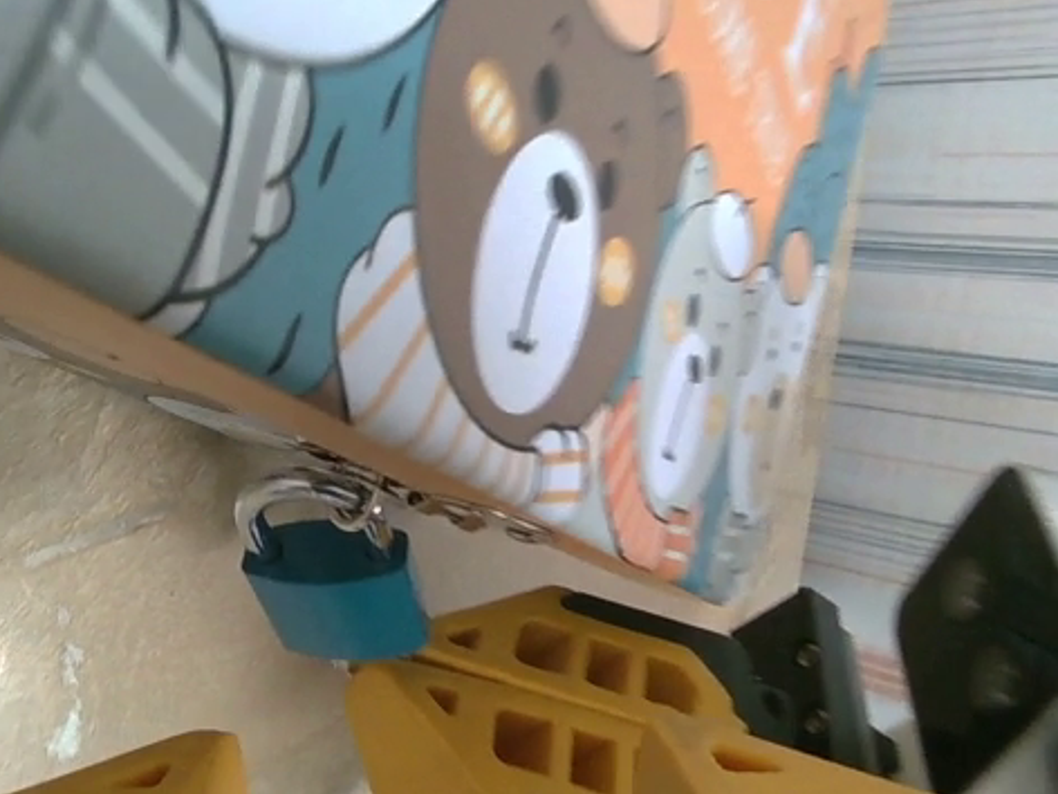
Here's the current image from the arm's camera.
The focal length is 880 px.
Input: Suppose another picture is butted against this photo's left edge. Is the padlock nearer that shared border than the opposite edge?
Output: yes
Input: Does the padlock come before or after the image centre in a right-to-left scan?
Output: after
